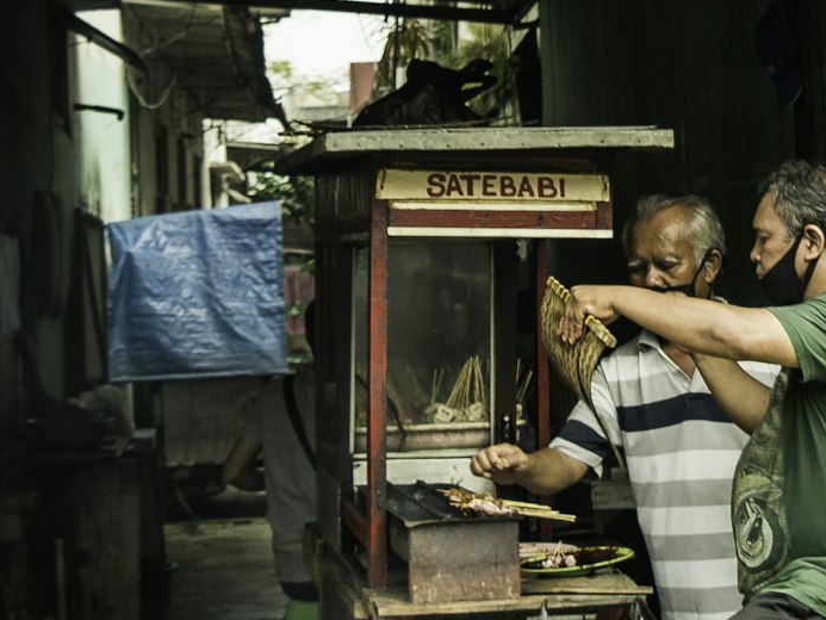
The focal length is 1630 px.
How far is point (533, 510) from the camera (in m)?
4.836
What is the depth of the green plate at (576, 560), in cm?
480.5
